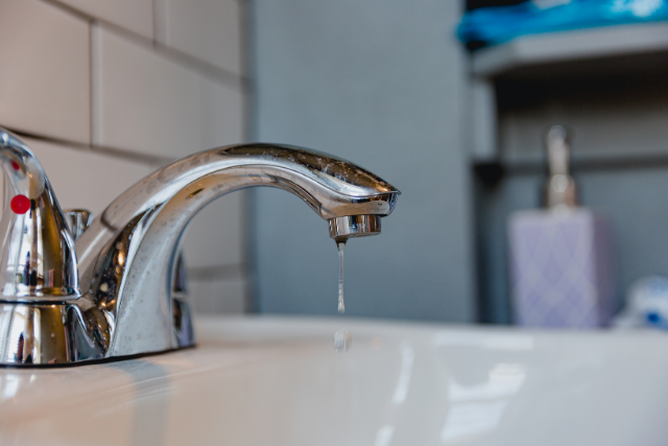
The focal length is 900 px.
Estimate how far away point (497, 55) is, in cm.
61.7
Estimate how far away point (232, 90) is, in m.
0.653
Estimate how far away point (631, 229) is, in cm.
68.3
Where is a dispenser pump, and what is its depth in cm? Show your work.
Location: (558, 171)
Endpoints: (556, 125), (562, 209)
Size in pixels = sqrt((562 - 556)**2 + (209 - 125)**2) = 84 px
Real size ~ 6.1 cm
Distance from the camera = focal length * real size / size in pixels = 900 * 6.1 / 84 = 65.4 cm
